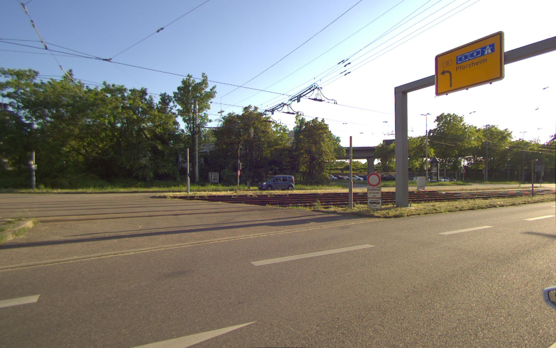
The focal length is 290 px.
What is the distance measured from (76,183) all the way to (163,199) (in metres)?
18.9

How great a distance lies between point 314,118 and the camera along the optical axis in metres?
47.4

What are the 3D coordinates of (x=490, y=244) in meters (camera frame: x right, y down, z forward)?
(4.69, 1.47, 6.37)

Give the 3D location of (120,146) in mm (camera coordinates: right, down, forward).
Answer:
(-18553, -3261, 33110)

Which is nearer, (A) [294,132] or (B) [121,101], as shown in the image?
(B) [121,101]

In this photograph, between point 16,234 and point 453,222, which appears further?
point 453,222

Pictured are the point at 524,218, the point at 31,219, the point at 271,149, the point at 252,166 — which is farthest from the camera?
the point at 271,149

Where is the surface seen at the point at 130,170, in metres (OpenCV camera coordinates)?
(-16.92, -0.66, 32.29)

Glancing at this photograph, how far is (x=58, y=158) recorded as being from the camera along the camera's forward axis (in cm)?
2904

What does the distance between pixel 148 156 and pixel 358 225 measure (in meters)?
31.3

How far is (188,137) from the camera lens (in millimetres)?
39163

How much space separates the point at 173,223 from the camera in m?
8.76

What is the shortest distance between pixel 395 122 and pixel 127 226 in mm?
12581

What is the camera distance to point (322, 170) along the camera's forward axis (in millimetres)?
58067

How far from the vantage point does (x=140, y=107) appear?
37831mm

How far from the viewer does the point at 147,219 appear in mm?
9286

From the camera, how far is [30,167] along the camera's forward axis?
25.7 m

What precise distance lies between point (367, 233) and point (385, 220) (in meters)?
2.77

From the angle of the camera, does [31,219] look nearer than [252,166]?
Yes

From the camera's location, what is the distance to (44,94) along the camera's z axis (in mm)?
35438

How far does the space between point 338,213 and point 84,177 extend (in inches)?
1146

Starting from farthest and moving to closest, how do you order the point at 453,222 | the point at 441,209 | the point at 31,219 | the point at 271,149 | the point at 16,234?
1. the point at 271,149
2. the point at 441,209
3. the point at 453,222
4. the point at 31,219
5. the point at 16,234

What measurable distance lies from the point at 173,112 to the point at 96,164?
12880 millimetres
